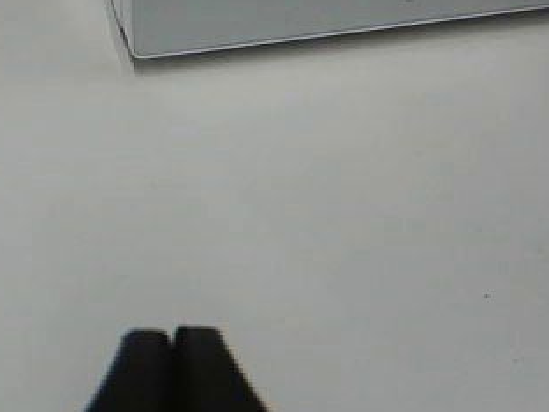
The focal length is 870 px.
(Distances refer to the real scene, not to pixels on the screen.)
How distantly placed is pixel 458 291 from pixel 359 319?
0.051 meters

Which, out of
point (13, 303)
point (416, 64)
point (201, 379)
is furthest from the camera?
point (416, 64)

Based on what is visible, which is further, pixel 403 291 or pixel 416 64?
pixel 416 64

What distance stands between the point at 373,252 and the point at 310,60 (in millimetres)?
153

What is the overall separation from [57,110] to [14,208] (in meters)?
0.079

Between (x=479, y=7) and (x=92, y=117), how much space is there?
25.1cm

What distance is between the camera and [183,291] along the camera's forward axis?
0.431 meters

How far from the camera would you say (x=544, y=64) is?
0.565 m

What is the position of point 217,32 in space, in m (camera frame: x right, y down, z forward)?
(-0.034, -0.103, 0.511)

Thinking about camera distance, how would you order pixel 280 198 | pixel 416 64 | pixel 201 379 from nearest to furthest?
pixel 201 379, pixel 280 198, pixel 416 64

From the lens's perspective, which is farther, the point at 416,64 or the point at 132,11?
the point at 416,64

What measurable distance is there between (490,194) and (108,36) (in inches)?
10.05

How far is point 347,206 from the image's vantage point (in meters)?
0.472

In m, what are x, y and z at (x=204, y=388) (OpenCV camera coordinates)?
(-0.008, 0.021, 0.099)

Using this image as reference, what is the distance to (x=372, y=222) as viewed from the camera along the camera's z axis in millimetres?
466

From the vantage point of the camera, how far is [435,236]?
0.465m

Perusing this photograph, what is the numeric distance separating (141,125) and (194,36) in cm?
6.1

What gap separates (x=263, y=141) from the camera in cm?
49.9

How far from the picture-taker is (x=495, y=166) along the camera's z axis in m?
0.503

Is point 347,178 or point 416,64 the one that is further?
point 416,64

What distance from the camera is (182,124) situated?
0.507 metres

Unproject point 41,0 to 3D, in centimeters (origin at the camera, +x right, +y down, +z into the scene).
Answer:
(-15.9, -14.0, 57.6)

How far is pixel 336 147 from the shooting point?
0.504m
